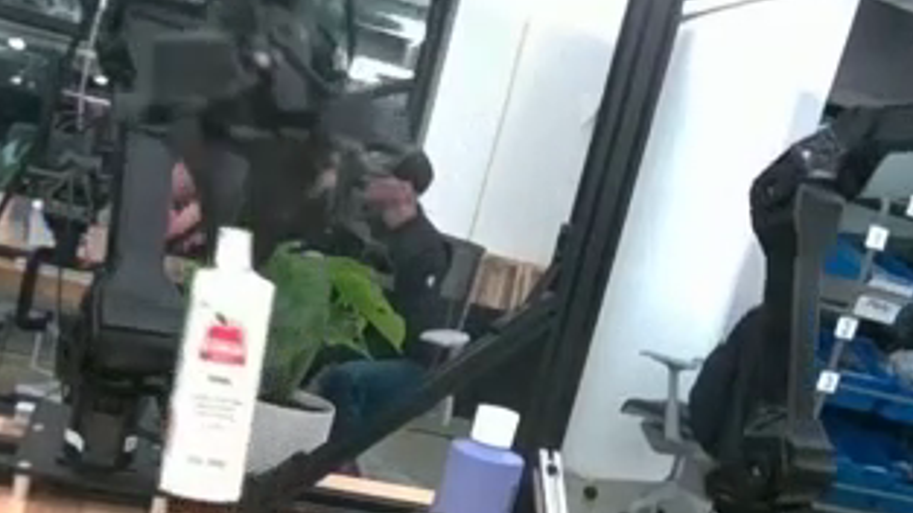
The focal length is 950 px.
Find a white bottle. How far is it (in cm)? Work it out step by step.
Location: (228, 295)
Opposite edges: (196, 500), (243, 230)
Size in pixels = √((243 − 196)² + (500 − 230)²) = 274 px
Real size ≈ 16.5 cm
Depth = focal length × real size ÷ size in pixels = 950 × 16.5 ÷ 274 = 57.2 cm
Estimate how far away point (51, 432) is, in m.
0.78
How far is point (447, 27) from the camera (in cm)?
410.3
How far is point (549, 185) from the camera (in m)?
4.11
